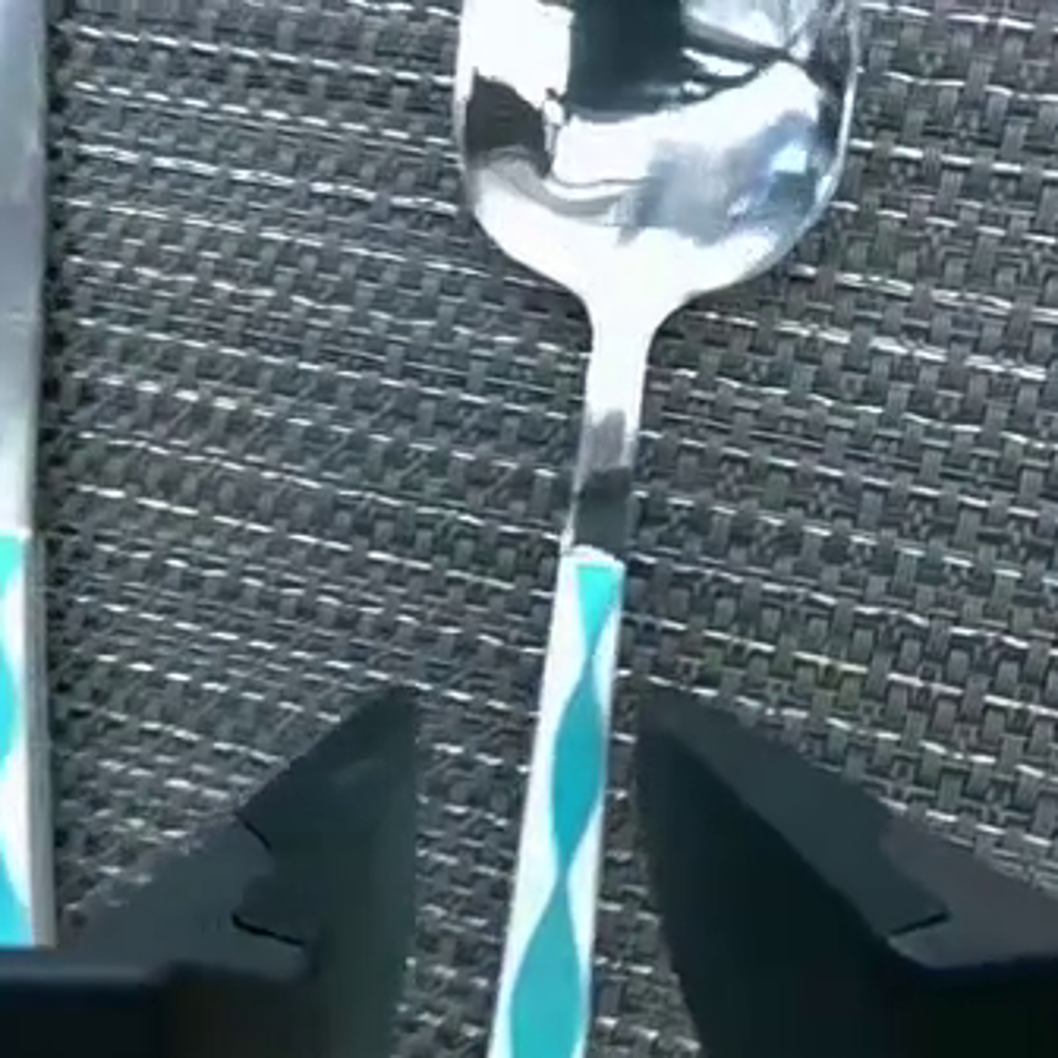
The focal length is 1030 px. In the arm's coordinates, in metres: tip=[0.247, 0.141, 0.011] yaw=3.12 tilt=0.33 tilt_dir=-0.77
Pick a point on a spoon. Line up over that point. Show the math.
Spoon: at (584, 473)
Spot straight below the gripper: (577, 699)
Gap right in the picture ≈ 0.000 m
Gap up in the picture ≈ 0.027 m
Picture right, in the arm's axes = (cos(yaw), sin(yaw)) = (cos(3.12), sin(3.12)) = (-1.000, 0.022)
Picture up, in the arm's axes = (-sin(yaw), cos(yaw)) = (-0.022, -1.000)
Move = gap right · picture right + gap up · picture up = 0.000 · (-1.000, 0.022) + 0.027 · (-0.022, -1.000) = (-0.001, -0.027) m
New position = tip + move = (0.247, 0.141) + (-0.001, -0.027) = (0.246, 0.114) m
Length of the move = √((-0.001)² + (-0.027)²) = 0.027 m
Lined up already (within 0.02 m)? 0.027 ≥ 0.02, so no
